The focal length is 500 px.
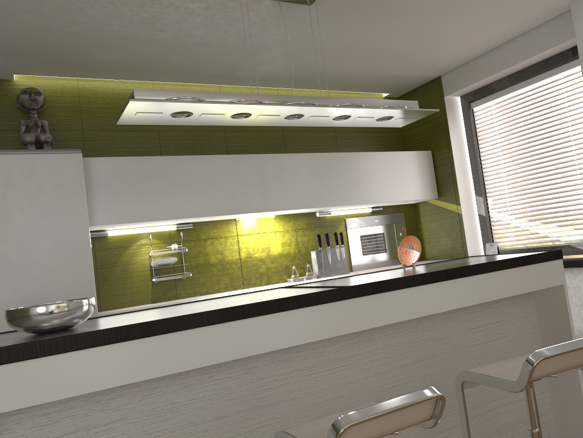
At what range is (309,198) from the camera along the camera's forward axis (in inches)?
152

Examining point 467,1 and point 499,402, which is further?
point 467,1

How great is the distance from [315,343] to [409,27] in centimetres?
217

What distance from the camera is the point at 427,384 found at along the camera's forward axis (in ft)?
8.43

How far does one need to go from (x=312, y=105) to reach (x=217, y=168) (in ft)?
4.28

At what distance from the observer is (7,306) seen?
2.73 metres

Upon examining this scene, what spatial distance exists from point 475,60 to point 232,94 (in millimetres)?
2550

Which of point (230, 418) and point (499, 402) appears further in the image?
point (499, 402)

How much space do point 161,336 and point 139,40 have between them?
195 centimetres

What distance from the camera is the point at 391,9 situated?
3.01m

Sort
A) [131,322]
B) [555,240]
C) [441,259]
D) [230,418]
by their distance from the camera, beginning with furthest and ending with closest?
[441,259], [555,240], [230,418], [131,322]

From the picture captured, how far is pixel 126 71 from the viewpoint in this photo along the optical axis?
3413 mm

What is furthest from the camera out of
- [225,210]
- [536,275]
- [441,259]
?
[441,259]

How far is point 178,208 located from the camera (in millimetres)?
3381

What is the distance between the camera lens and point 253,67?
3.63 meters

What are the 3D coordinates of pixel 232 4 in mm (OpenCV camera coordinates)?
(-319, -1148, 2704)

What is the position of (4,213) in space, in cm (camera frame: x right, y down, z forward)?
(-158, -3, 278)

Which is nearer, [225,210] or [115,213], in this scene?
[115,213]

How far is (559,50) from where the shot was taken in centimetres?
355

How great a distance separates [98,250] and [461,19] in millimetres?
2848

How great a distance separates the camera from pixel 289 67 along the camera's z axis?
3726 millimetres

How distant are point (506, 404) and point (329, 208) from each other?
1.91 metres

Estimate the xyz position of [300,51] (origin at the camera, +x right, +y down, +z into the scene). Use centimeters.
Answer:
(6, -114, 346)
